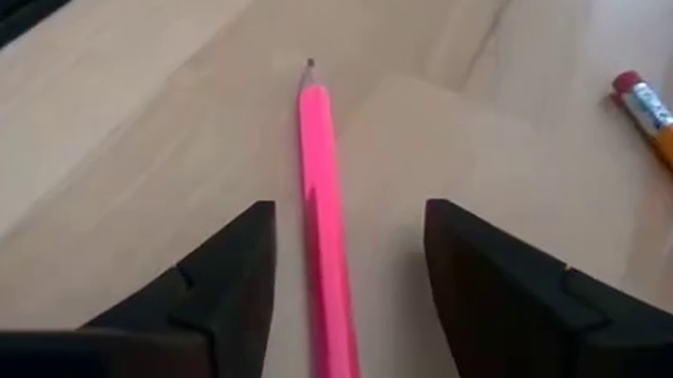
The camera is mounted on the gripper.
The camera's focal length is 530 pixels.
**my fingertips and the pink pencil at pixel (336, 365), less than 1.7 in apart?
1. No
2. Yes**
2

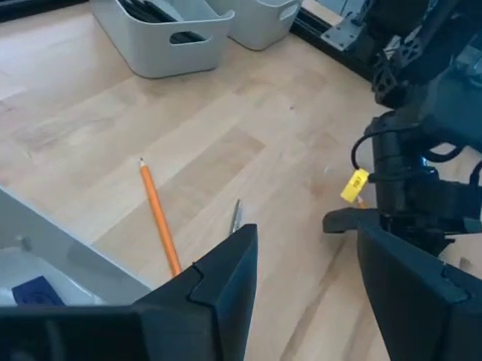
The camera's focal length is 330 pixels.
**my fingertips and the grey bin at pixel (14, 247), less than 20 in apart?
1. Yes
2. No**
1

